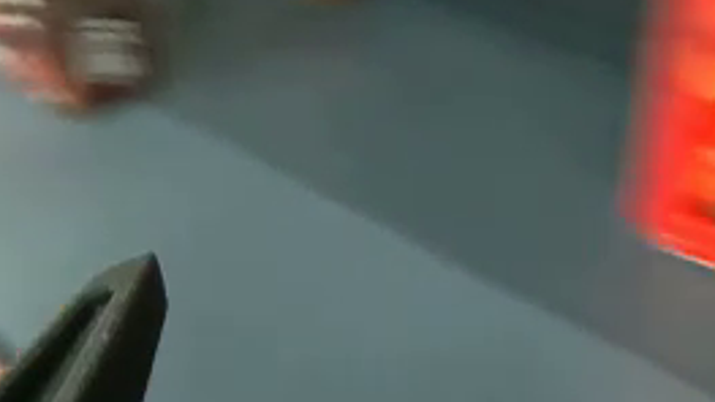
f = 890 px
Let me check the distance from the surface at [9, 126] to the surface at [197, 267]. Report lengths in cm. Tell me briefly.
Answer: The distance separating the surface at [9, 126] and the surface at [197, 267] is roughly 14.9 cm.
How far apart are the surface at [169, 36] and the surface at [373, 229] in real space, point to point, in cm? Tell me briefly.
Answer: As the crow flies, the surface at [169, 36] to the surface at [373, 229] is 19.7 cm.
For this image, determine the depth of the surface at [169, 36]. Report lengths in cm. Tell me briefly.
Answer: Measured from the camera, the surface at [169, 36] is 50.3 cm away.
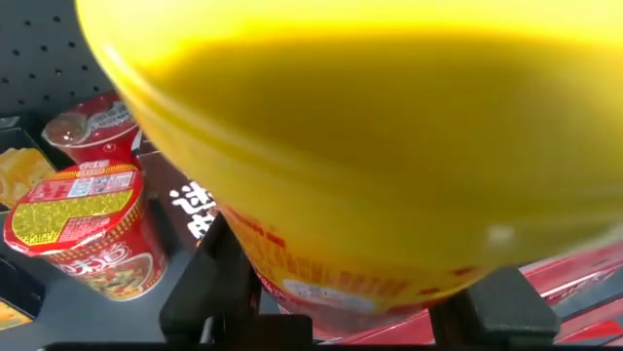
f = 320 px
Let me check the distance from the surface at [139, 223] to the surface at [56, 97]. Report lengths in cm. Tell me briefly.
Answer: The distance separating the surface at [139, 223] and the surface at [56, 97] is roughly 19.7 cm.
How far apart are the surface at [67, 61] and the surface at [101, 211] in real space, point to point, in cm? Tell me briefly.
Answer: As the crow flies, the surface at [67, 61] to the surface at [101, 211] is 18.7 cm.
For this image, determine the depth of the surface at [139, 223]. Report lengths in cm. Tell me briefly.
Answer: Measured from the camera, the surface at [139, 223] is 24.3 cm away.
